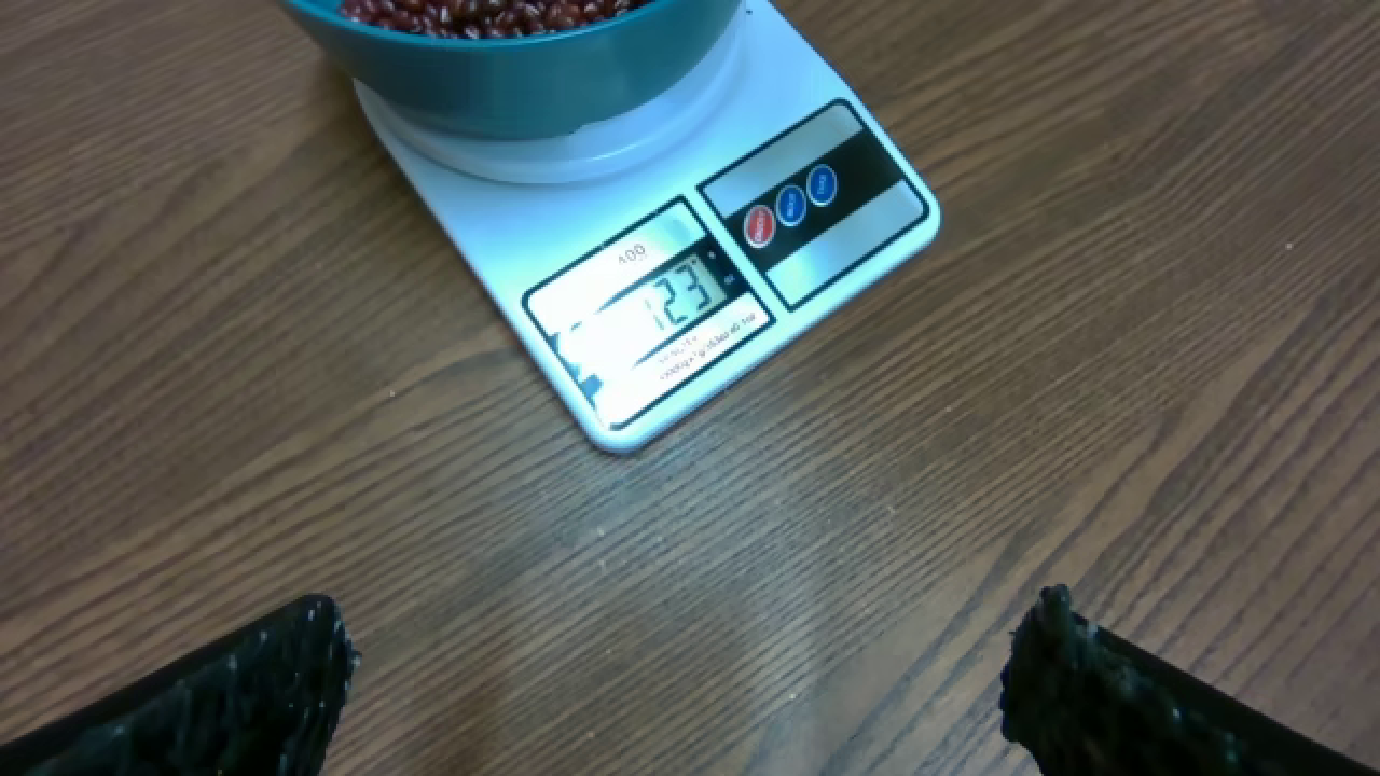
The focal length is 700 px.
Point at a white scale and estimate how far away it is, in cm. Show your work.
Position in the image: (669, 236)
Edge pixels: (481, 280), (812, 49)
Apparent size = √((812 − 481)² + (280 − 49)²) = 404 px
Physical size ≈ 15.1 cm
Depth = focal length × physical size / apparent size = 700 × 15.1 / 404 = 26.2 cm
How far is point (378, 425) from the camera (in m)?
0.240
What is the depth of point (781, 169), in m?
0.251
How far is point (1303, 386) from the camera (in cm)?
25.7
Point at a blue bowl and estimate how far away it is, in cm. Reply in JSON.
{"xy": [525, 87], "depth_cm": 18.4}
